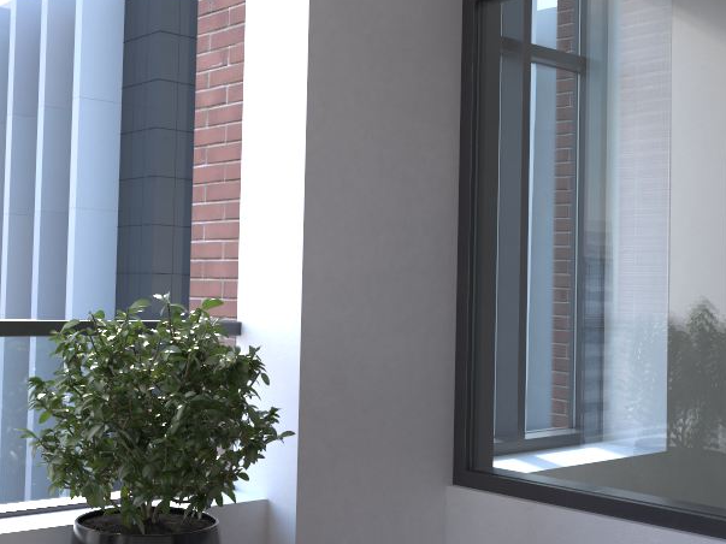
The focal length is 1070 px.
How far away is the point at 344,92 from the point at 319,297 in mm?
726

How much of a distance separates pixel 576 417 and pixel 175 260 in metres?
61.0

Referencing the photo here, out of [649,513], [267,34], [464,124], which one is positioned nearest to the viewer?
[649,513]

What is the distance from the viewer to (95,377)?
2.78 metres

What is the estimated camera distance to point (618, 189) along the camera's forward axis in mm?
3683

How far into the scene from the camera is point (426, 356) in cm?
402

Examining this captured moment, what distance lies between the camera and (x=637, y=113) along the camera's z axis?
3.64 metres

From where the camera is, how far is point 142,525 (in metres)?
2.85

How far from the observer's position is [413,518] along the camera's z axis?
3.97 meters

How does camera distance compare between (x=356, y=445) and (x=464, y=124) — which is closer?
(x=356, y=445)

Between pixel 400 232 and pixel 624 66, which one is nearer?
pixel 624 66

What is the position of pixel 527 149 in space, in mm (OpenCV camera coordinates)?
(597, -446, 3953)

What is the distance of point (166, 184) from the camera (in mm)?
63142

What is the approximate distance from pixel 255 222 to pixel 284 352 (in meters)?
0.48

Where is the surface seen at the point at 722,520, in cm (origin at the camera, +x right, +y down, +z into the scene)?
(109, 75, 336)

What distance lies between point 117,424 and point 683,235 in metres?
1.88

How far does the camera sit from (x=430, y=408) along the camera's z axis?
403 centimetres

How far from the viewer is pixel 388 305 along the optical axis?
12.7 feet

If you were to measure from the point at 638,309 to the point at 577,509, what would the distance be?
0.72 m

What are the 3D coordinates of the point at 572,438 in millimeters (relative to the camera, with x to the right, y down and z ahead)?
(719, 575, 3778)

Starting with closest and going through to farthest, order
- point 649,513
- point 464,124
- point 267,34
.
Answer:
point 649,513, point 267,34, point 464,124

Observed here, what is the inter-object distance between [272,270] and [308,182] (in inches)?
13.3

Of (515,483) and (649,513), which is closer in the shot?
(649,513)
